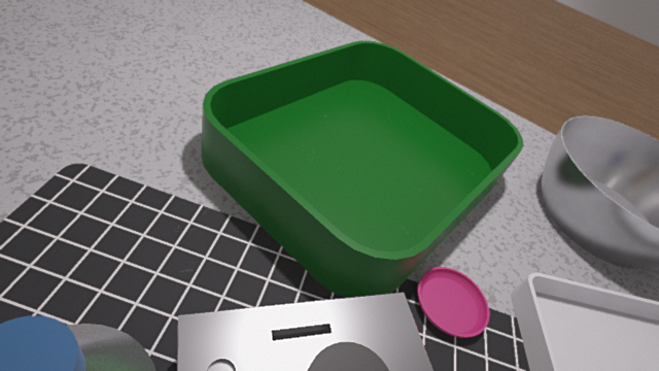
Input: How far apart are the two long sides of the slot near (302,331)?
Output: 0.7 centimetres
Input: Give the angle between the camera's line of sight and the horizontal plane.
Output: 44 degrees
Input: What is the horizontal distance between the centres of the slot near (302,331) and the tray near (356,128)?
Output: 24.9 centimetres
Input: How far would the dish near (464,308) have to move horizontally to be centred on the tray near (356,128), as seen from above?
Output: 18.6 centimetres
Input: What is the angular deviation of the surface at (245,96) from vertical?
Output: 0 degrees
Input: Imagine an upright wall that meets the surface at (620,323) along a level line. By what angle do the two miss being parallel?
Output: 90 degrees
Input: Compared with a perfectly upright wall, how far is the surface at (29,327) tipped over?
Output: 90 degrees
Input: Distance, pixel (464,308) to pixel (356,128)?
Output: 24.6 centimetres
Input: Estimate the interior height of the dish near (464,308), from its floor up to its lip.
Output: 0.8 centimetres
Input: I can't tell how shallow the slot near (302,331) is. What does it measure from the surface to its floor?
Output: 1.0 centimetres
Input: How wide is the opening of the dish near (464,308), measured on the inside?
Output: 6.2 centimetres
